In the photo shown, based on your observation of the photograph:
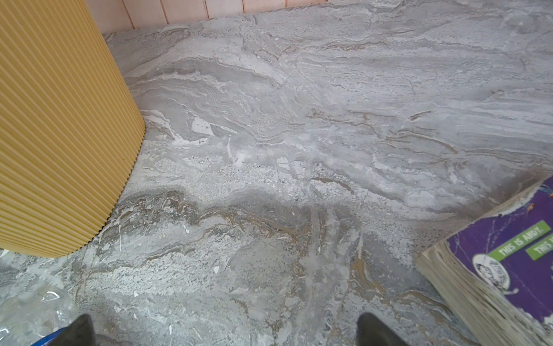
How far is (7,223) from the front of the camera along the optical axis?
165mm

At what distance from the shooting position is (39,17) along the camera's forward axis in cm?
15.2

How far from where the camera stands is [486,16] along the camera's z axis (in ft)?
1.266

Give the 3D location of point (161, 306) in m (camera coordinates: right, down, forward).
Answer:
(-0.101, 0.109, 0.215)

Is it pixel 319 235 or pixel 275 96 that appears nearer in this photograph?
pixel 319 235

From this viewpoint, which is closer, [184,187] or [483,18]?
[184,187]

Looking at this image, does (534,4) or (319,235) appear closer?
(319,235)

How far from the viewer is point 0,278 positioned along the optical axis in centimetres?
22.3

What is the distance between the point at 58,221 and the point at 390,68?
0.385 metres

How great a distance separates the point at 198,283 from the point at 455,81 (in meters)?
0.335

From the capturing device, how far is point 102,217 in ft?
0.805

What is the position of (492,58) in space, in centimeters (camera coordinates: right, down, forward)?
(23.2, -11.7, 34.8)

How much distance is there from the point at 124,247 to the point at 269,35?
33.1 centimetres

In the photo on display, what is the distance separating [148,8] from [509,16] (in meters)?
0.513

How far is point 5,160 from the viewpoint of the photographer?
0.475 ft

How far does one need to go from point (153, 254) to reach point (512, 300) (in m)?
0.262

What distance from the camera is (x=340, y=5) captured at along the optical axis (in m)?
0.419

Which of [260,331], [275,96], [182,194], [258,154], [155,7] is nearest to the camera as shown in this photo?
[260,331]

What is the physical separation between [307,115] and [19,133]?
0.267 m

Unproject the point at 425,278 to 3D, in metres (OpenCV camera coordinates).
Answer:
(0.111, 0.076, 0.231)

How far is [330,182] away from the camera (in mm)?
274

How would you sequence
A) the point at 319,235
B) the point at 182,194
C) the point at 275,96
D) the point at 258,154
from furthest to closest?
the point at 275,96, the point at 258,154, the point at 182,194, the point at 319,235

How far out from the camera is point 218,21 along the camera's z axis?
1.387 ft
